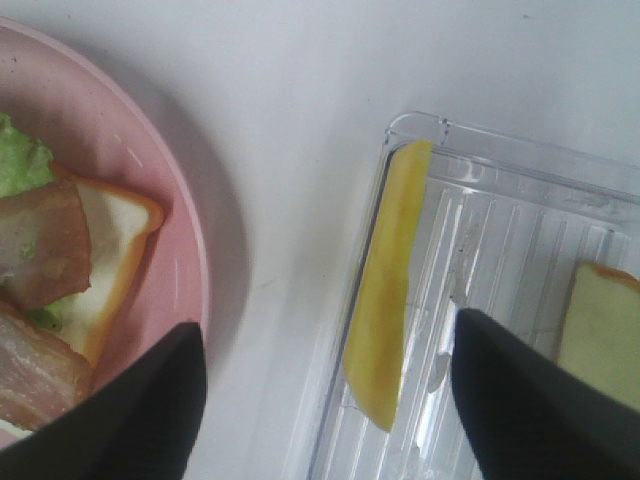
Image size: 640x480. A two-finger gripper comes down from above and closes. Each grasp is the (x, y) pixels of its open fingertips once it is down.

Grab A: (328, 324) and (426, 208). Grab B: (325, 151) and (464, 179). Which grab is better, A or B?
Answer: B

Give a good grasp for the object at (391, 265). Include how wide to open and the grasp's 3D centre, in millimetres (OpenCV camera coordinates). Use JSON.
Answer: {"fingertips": [[329, 254], [425, 272]], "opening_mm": 34, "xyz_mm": [20, 15, 172]}

